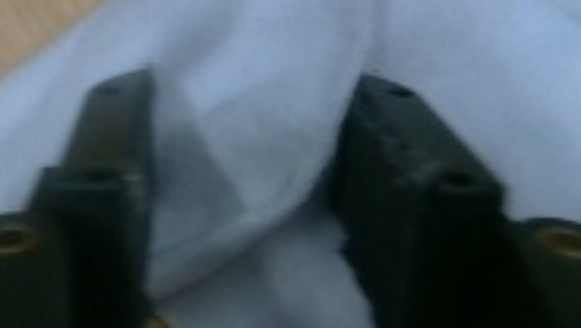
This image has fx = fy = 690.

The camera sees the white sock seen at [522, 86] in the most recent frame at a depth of ten centimetres.
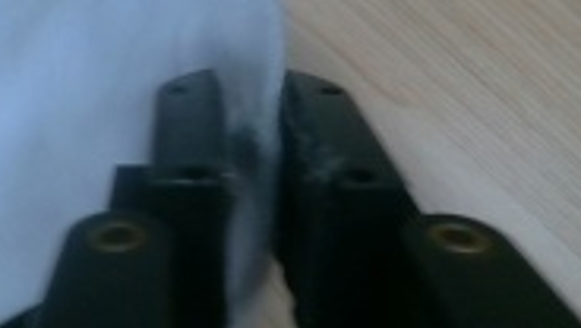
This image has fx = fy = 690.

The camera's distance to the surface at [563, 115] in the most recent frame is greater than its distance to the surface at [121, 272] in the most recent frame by thirteen centimetres.
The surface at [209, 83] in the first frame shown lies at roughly nine centimetres from the camera.
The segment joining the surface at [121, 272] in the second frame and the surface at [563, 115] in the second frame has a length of sixteen centimetres.
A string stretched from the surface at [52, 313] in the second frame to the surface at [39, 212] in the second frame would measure ten centimetres.
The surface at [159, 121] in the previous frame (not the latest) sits nine centimetres from the camera.
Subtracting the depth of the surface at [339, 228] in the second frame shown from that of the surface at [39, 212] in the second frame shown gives seven centimetres.
